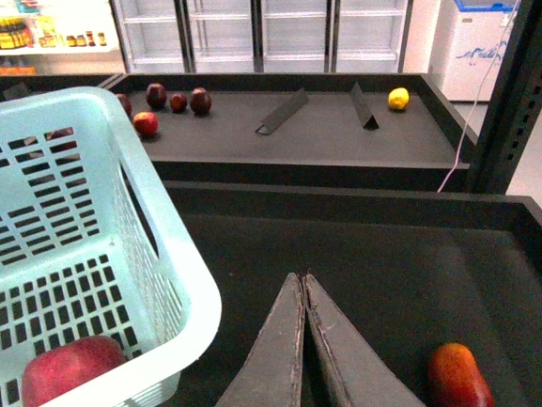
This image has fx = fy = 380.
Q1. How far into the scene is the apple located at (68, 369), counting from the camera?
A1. It's 30.2 cm away.

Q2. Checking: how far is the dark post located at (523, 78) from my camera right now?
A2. Around 62.8 cm.

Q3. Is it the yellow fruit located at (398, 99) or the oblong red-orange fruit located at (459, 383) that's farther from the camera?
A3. The yellow fruit is further.

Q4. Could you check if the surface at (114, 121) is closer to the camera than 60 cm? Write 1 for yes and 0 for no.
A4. 1

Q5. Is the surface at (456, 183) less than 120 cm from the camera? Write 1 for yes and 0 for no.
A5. 1

